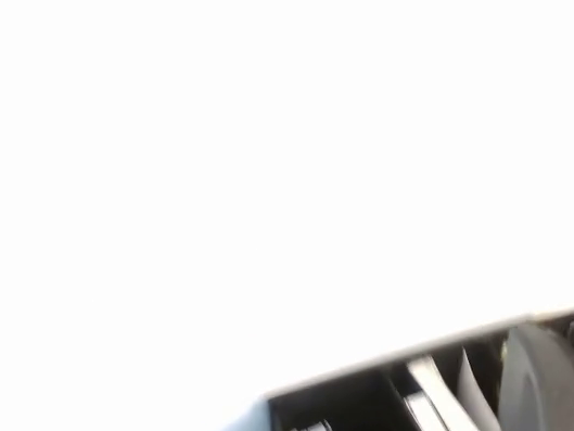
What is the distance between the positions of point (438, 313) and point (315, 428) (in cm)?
12.6

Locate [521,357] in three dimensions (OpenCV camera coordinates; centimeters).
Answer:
(3.6, 2.2, 10.1)

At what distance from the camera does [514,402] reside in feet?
0.34

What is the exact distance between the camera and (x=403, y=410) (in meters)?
0.47

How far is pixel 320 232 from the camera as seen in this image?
1.454ft

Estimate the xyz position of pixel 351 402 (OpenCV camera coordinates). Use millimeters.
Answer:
(47, 137, 482)

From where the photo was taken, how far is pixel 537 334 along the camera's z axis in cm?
10.4

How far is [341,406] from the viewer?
0.48 metres

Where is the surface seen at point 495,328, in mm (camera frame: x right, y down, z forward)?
(166, 90, 523)

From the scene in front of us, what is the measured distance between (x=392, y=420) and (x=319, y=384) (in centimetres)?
6.0

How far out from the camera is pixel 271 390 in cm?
47.3

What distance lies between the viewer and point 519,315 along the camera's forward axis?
530mm

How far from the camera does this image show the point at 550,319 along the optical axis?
53.7 cm

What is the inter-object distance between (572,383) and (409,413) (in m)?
0.40

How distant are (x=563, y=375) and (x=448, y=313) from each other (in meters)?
0.43

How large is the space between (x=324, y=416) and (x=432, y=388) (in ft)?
0.27

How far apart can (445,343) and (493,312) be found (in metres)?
0.05

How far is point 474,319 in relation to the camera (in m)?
0.52
